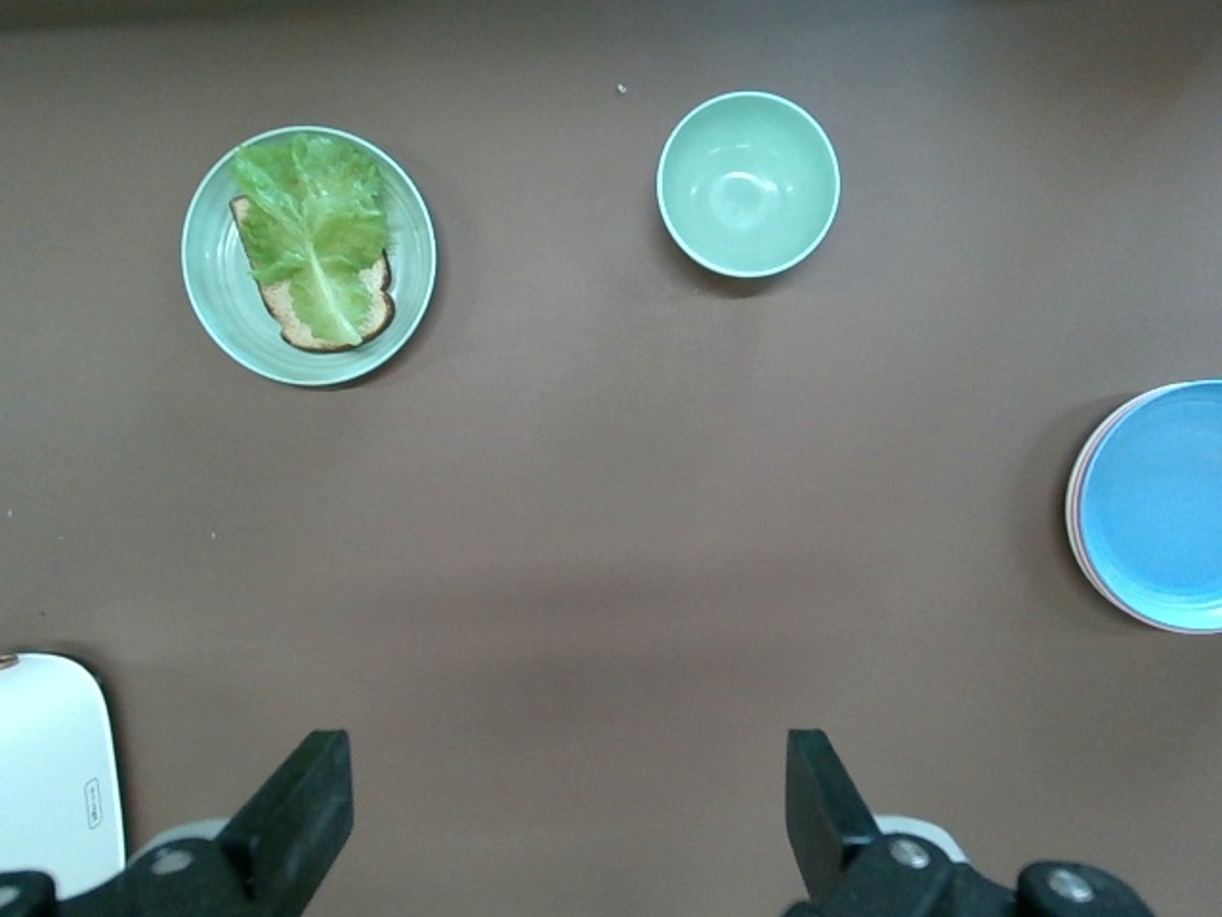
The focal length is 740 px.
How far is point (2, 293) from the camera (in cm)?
60.2
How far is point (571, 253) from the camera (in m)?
0.598
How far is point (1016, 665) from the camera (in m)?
0.619
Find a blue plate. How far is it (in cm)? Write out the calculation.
Location: (1152, 478)
Endpoints: (1149, 396), (1149, 623)
Span in pixels = 623 - 396 = 227 px
Actual span ~ 17.9 cm
Distance = focal length * actual span / span in pixels = 740 * 17.9 / 227 = 58.4 cm
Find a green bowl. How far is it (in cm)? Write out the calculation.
Location: (749, 172)
Endpoints: (748, 92), (748, 276)
Span in pixels = 276 - 92 = 184 px
Actual span ~ 13.5 cm
Distance = focal length * actual span / span in pixels = 740 * 13.5 / 184 = 54.3 cm
